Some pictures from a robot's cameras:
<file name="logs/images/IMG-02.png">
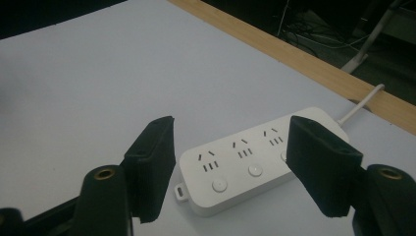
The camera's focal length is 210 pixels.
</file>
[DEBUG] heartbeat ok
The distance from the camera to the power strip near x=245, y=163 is 23 centimeters.
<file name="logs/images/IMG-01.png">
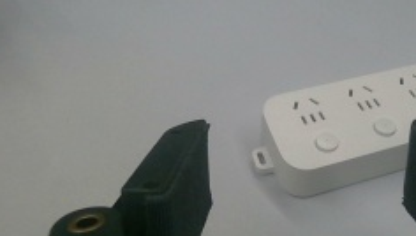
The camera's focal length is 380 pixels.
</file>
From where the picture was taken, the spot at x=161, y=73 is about 34 centimeters away.
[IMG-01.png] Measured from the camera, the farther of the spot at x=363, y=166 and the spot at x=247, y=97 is the spot at x=247, y=97.
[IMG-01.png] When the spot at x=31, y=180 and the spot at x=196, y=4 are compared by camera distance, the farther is the spot at x=196, y=4.
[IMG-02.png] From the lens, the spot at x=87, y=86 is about 34 centimeters away.
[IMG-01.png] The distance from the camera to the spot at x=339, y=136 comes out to 24 centimeters.
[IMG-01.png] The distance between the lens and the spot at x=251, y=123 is 29 centimeters.
